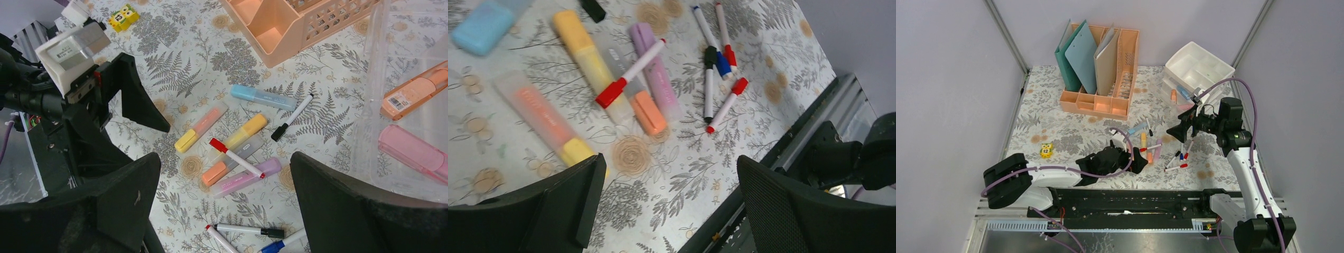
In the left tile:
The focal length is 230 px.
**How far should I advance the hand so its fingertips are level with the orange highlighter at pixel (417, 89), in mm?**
85 millimetres.

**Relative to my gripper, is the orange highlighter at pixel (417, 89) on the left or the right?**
Right.

